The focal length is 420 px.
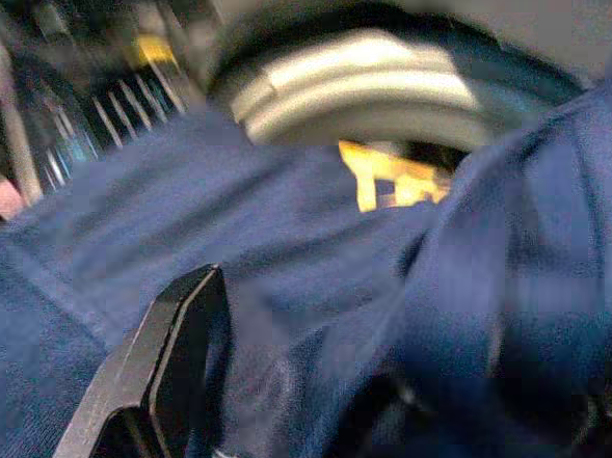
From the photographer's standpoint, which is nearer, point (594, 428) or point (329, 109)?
point (594, 428)

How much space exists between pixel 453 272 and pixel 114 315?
3.32 inches

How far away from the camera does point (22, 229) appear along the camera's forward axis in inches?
5.19

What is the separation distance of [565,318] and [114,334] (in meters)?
0.10

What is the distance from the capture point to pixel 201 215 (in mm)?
132

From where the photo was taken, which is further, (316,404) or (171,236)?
(171,236)

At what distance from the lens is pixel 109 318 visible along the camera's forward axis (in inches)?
4.28

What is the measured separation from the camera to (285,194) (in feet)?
0.45

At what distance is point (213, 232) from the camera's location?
12.9 centimetres

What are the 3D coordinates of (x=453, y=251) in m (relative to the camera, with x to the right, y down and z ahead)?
(0.029, 0.004, 0.081)

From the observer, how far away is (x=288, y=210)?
13.3 centimetres

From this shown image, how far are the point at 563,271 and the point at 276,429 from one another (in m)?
0.07

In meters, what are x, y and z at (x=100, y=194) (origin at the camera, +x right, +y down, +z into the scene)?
(-0.068, -0.011, 0.138)

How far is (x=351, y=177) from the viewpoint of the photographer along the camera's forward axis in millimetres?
158

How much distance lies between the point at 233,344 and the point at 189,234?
0.127 ft

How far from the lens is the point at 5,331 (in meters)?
0.11

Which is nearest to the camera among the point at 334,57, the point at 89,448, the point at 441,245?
the point at 89,448

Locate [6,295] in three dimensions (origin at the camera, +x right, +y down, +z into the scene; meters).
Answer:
(-0.084, 0.019, 0.118)

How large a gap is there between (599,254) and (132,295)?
10.8 cm

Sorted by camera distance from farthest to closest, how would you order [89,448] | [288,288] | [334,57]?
[334,57]
[288,288]
[89,448]

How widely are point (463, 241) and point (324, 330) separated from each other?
0.04 m

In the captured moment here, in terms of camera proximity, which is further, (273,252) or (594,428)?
(273,252)

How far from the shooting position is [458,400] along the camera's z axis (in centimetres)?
7.8
